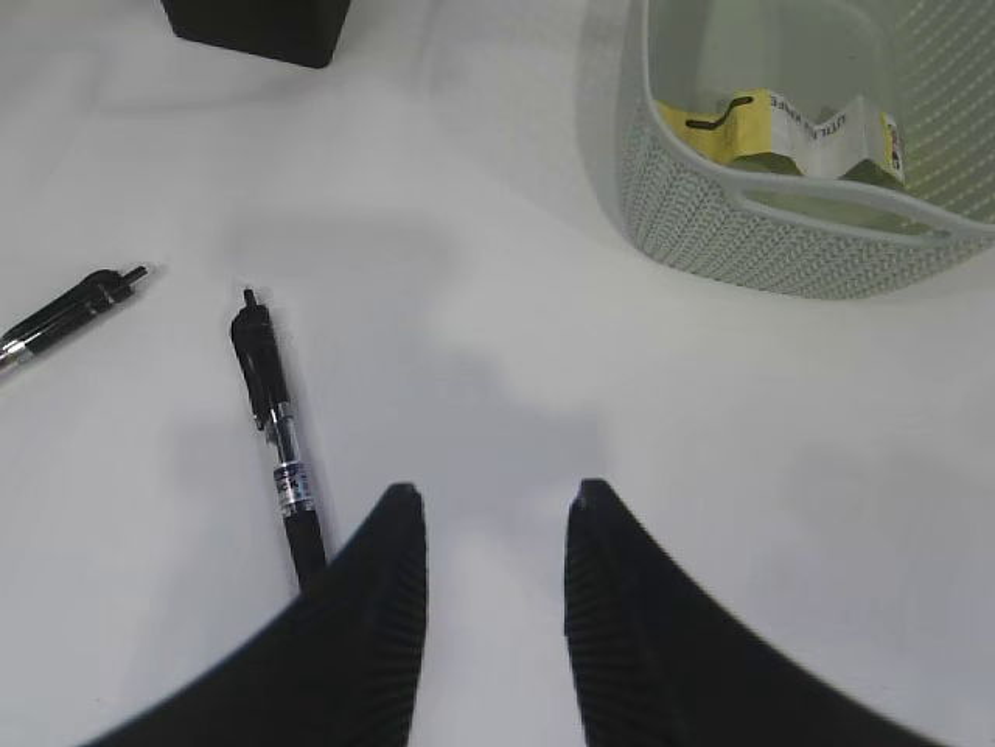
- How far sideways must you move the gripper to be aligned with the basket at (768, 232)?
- Right: 4.0 in
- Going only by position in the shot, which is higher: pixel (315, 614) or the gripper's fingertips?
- The gripper's fingertips
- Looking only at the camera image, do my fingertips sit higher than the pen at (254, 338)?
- No
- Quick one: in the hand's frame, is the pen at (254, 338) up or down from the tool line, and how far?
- Down: 1.9 in
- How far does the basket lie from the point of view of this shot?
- About 10.7 in
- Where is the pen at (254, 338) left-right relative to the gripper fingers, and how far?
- Left: 3.5 in
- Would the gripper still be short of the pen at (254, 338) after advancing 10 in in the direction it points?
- No
